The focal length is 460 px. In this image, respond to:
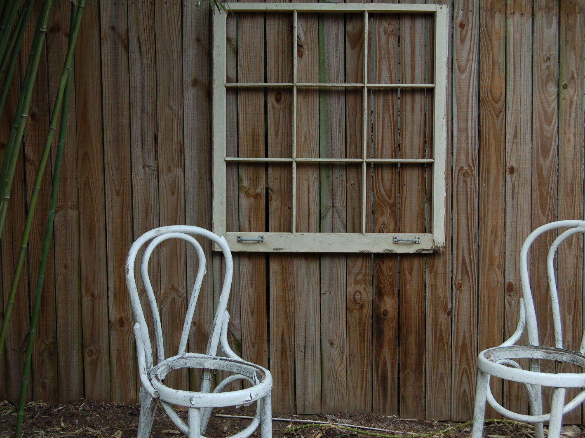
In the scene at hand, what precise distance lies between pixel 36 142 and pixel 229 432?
148 centimetres

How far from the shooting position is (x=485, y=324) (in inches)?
77.4

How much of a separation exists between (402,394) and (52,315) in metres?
1.56

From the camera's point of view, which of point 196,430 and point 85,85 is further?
point 85,85

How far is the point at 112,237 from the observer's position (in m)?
1.96

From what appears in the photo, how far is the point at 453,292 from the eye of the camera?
6.44ft

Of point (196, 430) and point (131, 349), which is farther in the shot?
point (131, 349)

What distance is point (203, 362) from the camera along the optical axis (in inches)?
56.4

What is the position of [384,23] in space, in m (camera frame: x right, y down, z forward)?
(0.38, -0.81, 1.91)

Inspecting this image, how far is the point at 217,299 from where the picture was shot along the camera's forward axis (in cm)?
196

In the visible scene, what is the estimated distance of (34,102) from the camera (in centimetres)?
195

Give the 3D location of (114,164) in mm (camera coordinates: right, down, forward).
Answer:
(-760, -231, 1942)

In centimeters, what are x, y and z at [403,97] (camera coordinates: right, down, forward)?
(46, -51, 193)

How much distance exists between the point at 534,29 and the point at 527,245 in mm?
935

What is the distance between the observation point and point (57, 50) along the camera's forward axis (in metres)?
1.94

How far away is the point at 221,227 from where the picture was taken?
189 cm

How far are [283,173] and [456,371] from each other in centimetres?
112

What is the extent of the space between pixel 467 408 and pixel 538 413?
497mm

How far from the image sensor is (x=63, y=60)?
1939 mm

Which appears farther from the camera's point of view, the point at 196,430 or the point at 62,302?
the point at 62,302

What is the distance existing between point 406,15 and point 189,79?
0.94 meters
